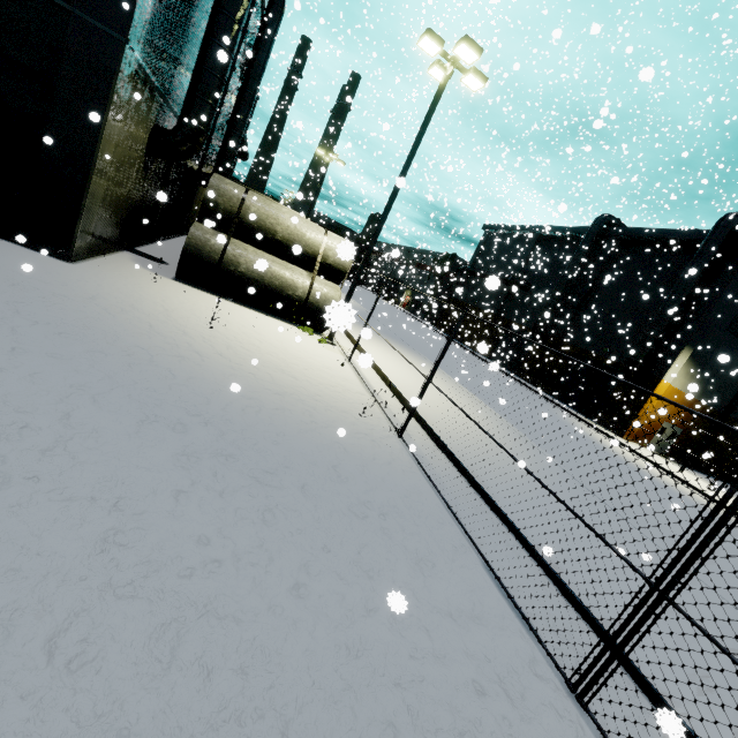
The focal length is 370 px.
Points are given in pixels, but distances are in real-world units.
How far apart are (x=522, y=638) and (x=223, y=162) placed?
2835 cm

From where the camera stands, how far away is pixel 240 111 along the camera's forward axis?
76.9 feet

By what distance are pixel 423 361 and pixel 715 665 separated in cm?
1468

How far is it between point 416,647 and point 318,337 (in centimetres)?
1143

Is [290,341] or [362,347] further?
[362,347]

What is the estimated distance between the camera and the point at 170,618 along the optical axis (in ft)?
8.90

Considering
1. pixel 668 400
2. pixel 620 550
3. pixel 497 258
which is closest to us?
pixel 668 400

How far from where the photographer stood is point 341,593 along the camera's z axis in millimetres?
3609

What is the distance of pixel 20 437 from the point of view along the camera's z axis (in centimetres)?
360

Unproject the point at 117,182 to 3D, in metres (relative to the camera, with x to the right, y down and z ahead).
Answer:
(-7.40, -5.47, 10.84)

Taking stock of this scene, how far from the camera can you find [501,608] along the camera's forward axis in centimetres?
443

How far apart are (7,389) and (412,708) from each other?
5.18 metres

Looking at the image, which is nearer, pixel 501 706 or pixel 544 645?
pixel 501 706

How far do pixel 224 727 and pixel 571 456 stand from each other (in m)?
15.6

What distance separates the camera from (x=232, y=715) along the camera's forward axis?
7.72 ft

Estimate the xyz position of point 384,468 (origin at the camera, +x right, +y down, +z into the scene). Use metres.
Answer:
(0.27, 1.73, 6.42)

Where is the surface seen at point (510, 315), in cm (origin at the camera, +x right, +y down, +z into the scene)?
(1616, -613, 4222)

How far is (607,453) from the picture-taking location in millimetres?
19453

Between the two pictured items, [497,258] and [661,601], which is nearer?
[661,601]

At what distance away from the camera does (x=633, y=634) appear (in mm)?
3441

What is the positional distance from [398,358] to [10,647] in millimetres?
14871

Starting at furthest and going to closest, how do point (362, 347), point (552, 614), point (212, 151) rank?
1. point (212, 151)
2. point (362, 347)
3. point (552, 614)

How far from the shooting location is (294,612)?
3189 millimetres
